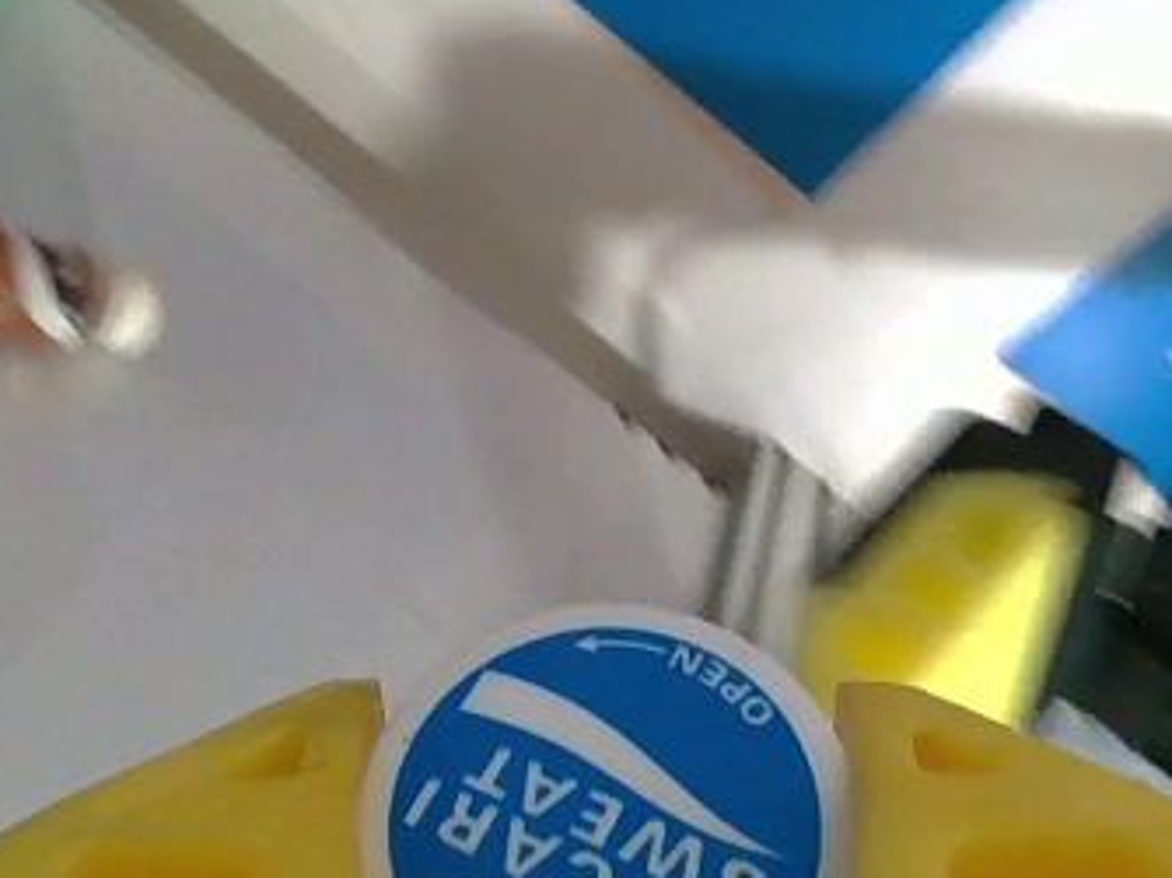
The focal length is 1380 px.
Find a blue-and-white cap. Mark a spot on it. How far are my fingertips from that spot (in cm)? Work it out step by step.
Where the fingertips would meet: at (616, 772), depth: about 9.4 cm
Blue-and-white cap: at (603, 820), depth: about 7.4 cm
Ahead = object depth - fingertip depth = 7.4 - 9.4 = -2.0 cm
Right of the fingertips: about -0.1 cm
Down from the fingertips: about -0.5 cm
Total distance = sqrt(ahead^2 + right^2 + down^2) = sqrt((-2.0)^2 + (-0.1)^2 + (-0.5)^2) = 2.1 cm
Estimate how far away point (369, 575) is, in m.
0.529
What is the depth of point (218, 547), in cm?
49.4
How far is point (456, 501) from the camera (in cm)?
58.4
